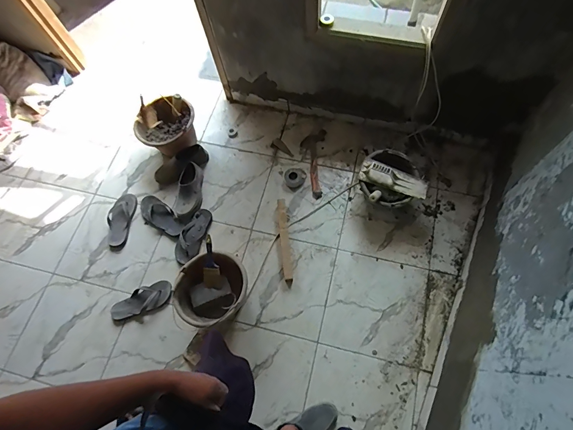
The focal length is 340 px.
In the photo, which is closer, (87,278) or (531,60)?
(531,60)

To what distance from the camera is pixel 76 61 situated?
194.8cm

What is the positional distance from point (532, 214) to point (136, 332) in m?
1.536

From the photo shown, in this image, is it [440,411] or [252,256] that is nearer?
[440,411]

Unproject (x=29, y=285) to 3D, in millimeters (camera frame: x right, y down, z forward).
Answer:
(-1146, 315, 1564)

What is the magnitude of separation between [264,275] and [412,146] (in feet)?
3.220

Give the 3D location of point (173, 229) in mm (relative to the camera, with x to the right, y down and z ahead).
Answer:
(-518, 66, 1584)

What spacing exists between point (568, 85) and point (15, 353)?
7.801 ft

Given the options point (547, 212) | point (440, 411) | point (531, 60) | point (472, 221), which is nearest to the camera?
point (547, 212)

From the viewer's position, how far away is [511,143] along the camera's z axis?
1.450m

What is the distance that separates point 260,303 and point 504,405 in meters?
0.926

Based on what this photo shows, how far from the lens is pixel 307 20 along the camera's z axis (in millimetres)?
1316

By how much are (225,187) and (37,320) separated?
3.240 feet

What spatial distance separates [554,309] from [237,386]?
2.299 ft

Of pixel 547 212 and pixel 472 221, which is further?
pixel 472 221

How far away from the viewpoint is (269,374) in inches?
52.54

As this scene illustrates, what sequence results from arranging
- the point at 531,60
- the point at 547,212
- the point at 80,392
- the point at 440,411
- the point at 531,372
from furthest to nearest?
the point at 531,60 > the point at 440,411 > the point at 547,212 > the point at 531,372 > the point at 80,392

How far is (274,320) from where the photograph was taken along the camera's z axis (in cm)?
140.9

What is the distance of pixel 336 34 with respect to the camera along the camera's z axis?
4.411ft

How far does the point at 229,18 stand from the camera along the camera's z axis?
54.25 inches

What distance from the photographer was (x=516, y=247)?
3.316 ft

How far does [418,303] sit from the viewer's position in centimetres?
139.2

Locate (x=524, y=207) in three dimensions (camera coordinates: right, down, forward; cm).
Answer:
(78.4, -2.6, 107.5)
